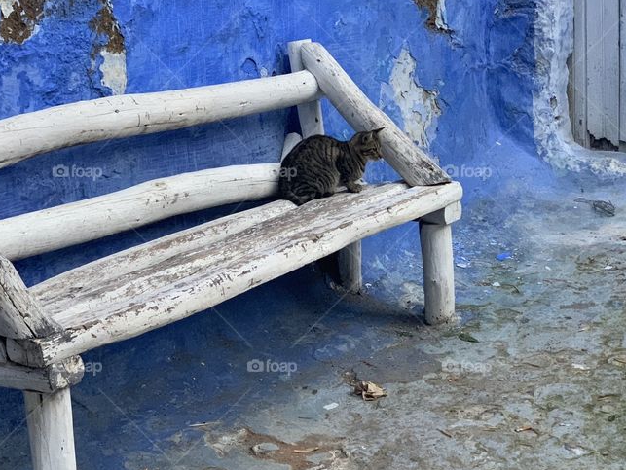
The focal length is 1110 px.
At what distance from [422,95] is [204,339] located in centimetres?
212

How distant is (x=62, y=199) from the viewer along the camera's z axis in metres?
3.94

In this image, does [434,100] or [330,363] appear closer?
[330,363]

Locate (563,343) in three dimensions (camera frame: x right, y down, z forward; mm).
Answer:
(1017, 444, 4598)

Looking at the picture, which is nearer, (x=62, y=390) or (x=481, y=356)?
(x=62, y=390)

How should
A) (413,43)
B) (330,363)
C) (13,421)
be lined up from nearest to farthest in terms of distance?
(13,421) → (330,363) → (413,43)

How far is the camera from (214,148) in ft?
15.1

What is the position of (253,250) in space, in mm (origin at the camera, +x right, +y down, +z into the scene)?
(-203, 53, 3794)

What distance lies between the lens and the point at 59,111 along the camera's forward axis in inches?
143

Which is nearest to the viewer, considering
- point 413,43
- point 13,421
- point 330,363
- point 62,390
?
point 62,390

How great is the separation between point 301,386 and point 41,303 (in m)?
1.35

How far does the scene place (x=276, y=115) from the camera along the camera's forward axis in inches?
196

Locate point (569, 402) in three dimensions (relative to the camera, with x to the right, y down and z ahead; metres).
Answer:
(0.92, 0.60, 4.06)

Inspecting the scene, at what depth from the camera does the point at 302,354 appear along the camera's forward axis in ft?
15.1

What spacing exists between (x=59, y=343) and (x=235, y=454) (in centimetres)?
107

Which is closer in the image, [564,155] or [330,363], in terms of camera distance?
[330,363]

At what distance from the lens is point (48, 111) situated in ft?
11.8

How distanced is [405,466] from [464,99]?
3139 mm

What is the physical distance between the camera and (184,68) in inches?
174

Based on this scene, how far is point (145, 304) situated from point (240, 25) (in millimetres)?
1874

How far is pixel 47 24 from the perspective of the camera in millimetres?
3796

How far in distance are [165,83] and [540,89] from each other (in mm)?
3027

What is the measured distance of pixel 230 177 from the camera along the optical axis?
14.4 ft
